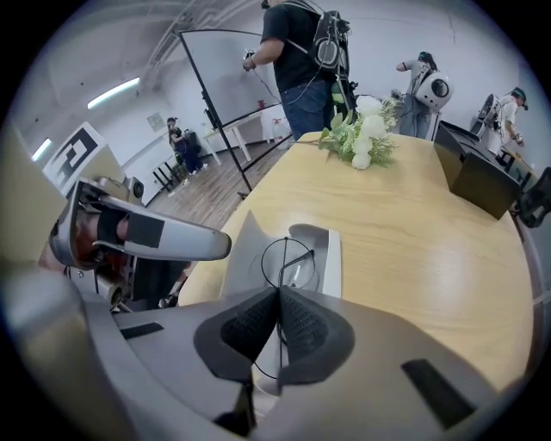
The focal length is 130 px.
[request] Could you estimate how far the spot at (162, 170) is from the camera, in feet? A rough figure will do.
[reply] 10ft
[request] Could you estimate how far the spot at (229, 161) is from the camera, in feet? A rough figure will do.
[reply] 10ft
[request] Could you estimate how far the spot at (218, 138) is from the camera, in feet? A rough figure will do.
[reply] 11ft
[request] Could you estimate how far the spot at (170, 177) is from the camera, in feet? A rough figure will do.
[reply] 11ft
